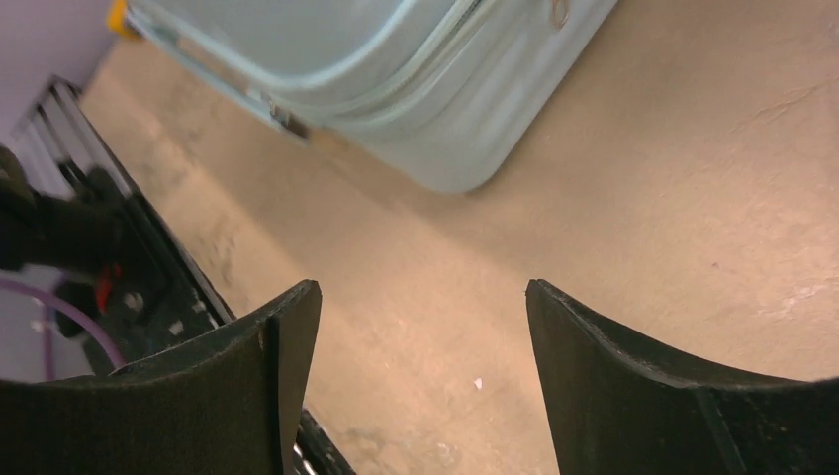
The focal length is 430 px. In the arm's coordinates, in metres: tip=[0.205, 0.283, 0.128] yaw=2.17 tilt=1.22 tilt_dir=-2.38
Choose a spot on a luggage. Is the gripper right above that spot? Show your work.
Luggage: pixel (396, 80)
Going straight down, the gripper lands at: (509, 322)
Error right in the picture ≈ 0.000 m
Error up in the picture ≈ 0.071 m
Picture right, in the arm's axes = (cos(yaw), sin(yaw)) = (cos(2.17), sin(2.17)) = (-0.564, 0.826)
Picture up, in the arm's axes = (-sin(yaw), cos(yaw)) = (-0.826, -0.564)
Move = error right × picture right + error up × picture up = 0.000 × (-0.564, 0.826) + 0.071 × (-0.826, -0.564) = (-0.059, -0.040) m
Target = tip + move = (0.205, 0.283) + (-0.059, -0.040) = (0.146, 0.243) m
Distance to move = √((-0.059)² + (-0.040)²) = 0.071 m
Lined up (within 0.02 m)? 0.071 ≥ 0.02, so no
